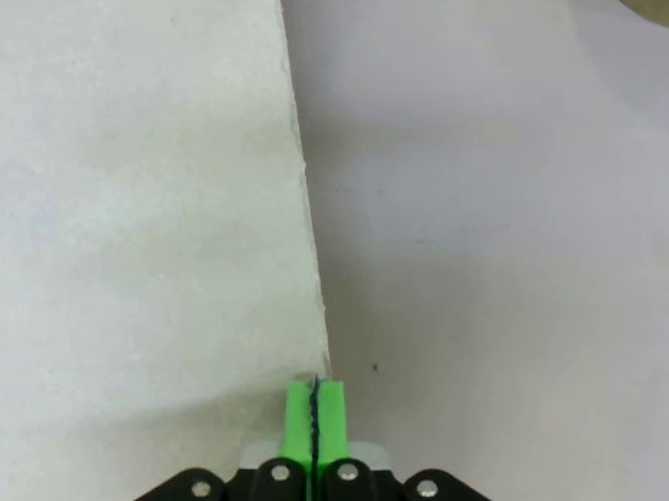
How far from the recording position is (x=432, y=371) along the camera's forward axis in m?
0.226

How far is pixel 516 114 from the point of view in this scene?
8.29 inches

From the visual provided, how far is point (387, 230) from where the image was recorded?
0.711ft

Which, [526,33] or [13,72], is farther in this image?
[526,33]

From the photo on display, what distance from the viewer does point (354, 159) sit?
0.697 feet

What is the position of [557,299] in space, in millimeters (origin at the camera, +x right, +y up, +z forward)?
(103, -22, 222)

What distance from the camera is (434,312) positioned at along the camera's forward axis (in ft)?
0.729

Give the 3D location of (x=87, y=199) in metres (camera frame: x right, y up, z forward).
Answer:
(-0.067, 0.014, 0.129)

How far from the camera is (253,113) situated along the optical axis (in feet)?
0.445

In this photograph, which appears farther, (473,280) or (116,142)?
(473,280)

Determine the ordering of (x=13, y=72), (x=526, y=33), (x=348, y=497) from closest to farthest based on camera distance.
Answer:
(x=348, y=497), (x=13, y=72), (x=526, y=33)

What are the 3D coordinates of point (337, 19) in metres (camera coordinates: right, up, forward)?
(0.003, 0.098, 0.204)

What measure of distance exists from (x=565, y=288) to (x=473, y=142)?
7.9 centimetres

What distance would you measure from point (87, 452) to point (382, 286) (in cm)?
13.5

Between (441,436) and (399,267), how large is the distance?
0.085m

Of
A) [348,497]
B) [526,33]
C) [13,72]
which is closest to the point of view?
[348,497]

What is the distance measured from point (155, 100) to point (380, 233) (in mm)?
115

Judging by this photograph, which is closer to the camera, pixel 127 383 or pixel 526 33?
pixel 127 383

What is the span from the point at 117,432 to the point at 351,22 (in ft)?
0.593

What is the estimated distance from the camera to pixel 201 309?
5.48 inches

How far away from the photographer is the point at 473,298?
0.727ft

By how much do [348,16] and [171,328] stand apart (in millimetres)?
148

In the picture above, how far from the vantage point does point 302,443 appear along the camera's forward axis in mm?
114
